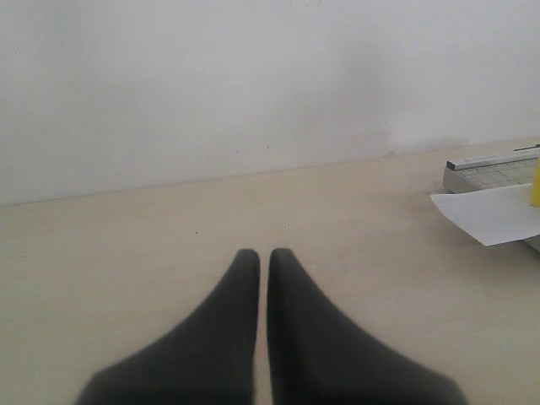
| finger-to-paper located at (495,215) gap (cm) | 44.6 |
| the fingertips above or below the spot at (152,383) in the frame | above |
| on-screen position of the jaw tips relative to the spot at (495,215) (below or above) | below |
